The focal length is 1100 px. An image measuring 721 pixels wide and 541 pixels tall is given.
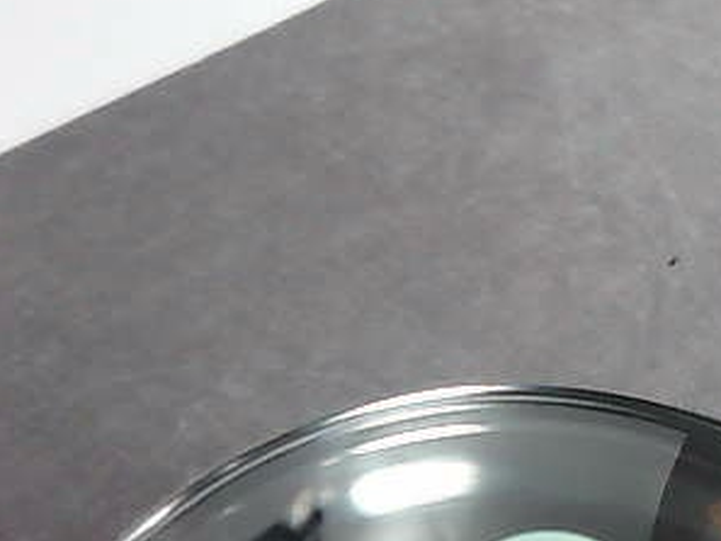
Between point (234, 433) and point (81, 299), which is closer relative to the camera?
point (234, 433)

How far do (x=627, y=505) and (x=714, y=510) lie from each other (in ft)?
0.054

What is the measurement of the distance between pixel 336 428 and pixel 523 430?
0.118 feet

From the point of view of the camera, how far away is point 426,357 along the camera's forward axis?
43.1 cm

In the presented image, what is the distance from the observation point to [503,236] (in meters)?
0.488

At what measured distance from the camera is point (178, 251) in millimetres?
490

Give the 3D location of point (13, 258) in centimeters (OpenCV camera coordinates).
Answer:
(-14.3, -0.5, 49.2)

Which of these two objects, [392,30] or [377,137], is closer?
[377,137]

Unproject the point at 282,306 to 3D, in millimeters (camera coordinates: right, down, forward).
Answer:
(-31, 15, 458)

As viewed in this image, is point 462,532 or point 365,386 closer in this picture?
point 462,532

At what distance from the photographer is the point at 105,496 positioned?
38.9 cm

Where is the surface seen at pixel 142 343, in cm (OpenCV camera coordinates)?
(-8.3, 2.8, 44.7)

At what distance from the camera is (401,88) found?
1.932 feet

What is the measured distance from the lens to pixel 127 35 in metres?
0.580

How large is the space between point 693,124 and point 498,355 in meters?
0.201

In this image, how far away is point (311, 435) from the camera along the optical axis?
0.213 m

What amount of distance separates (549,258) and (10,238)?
0.230m

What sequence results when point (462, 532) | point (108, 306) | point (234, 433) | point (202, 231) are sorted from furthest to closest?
point (202, 231)
point (108, 306)
point (234, 433)
point (462, 532)

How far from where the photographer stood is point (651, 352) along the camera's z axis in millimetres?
426

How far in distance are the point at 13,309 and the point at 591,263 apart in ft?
0.773

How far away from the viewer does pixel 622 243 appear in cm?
48.1

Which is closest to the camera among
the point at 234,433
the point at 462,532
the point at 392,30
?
the point at 462,532

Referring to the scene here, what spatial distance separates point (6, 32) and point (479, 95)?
22.5cm
